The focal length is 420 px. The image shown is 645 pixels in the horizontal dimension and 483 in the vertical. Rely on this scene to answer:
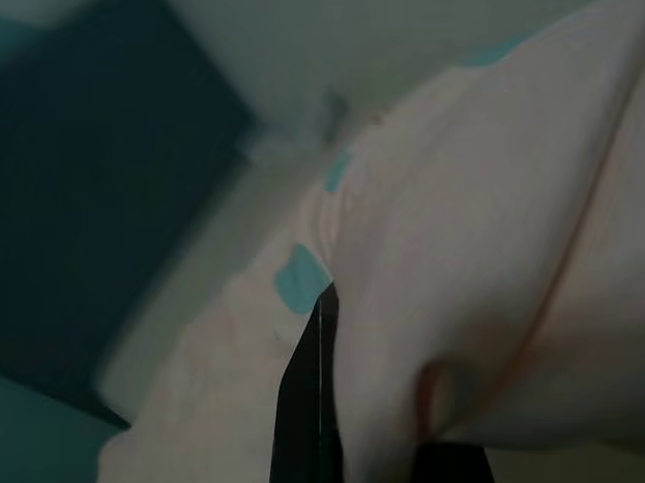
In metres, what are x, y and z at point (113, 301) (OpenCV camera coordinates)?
(-0.453, 0.130, 0.906)

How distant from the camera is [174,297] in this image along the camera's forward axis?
881 mm

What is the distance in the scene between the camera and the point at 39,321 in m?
0.83

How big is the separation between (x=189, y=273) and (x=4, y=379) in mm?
404

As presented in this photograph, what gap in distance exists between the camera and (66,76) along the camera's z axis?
85.9 centimetres

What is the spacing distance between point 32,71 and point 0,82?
5.9 centimetres

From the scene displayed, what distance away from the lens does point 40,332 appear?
0.83 meters

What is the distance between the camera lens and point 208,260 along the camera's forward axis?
906 mm

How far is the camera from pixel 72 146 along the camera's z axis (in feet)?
2.83

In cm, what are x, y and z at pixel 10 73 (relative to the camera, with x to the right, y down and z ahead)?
(-61.1, -32.9, 81.5)

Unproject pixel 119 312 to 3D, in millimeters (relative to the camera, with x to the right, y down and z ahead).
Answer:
(-445, 156, 916)

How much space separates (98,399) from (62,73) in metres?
0.67

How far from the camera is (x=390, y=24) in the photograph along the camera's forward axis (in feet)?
2.78

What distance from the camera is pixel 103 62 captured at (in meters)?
0.90

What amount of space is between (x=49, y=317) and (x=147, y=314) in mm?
183

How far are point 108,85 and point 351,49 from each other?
0.54m

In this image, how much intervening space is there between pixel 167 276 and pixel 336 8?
69.2 cm

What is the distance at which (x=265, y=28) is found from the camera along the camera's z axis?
94.5 centimetres
